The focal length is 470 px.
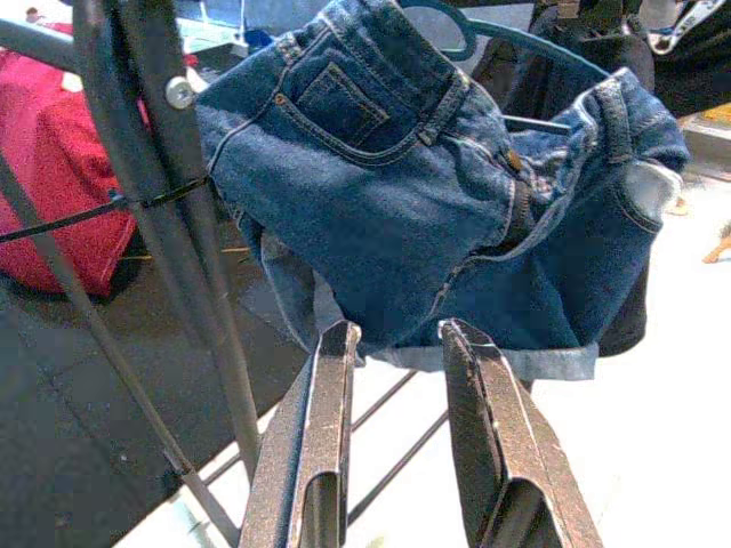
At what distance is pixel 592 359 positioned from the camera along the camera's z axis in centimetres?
32.9

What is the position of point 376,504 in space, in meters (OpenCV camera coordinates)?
(0.010, 0.418, 0.842)

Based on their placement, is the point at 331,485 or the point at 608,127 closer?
the point at 331,485

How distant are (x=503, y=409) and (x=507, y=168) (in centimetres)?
23.0

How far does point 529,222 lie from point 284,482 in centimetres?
25.0

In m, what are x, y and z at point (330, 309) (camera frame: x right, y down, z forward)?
(-0.029, 0.027, 0.339)

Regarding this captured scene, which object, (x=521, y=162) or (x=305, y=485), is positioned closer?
(x=305, y=485)

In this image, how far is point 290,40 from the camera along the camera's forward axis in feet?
0.899

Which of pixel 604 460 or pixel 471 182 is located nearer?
pixel 471 182

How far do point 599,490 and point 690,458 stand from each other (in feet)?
0.680

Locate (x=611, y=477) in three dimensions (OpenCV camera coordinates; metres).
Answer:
(0.458, 0.389, 0.882)

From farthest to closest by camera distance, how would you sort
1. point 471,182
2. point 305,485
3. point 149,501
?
point 149,501
point 471,182
point 305,485

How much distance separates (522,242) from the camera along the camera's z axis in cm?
28.9

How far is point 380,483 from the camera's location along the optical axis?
2.850 feet

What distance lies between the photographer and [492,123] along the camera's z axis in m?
0.280

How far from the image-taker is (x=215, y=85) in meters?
0.290

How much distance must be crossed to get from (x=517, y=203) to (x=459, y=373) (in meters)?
0.211

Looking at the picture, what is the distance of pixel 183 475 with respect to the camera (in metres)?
0.734

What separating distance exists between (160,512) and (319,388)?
0.940 m

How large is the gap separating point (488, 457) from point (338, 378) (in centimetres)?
2.8

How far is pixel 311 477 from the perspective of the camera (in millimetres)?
67

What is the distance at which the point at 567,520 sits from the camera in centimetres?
6.3

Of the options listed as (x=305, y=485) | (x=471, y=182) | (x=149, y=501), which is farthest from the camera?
(x=149, y=501)
